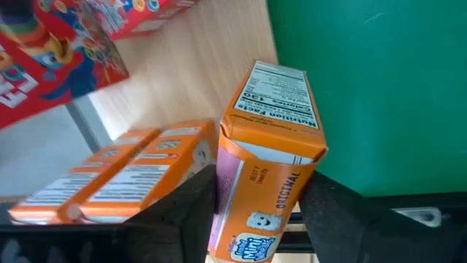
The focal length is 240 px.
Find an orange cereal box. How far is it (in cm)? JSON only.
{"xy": [179, 153], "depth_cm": 16.6}
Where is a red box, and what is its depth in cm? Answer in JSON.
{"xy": [60, 61], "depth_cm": 16.2}
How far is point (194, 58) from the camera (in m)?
0.20
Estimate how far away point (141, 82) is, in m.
0.22
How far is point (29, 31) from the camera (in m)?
0.15
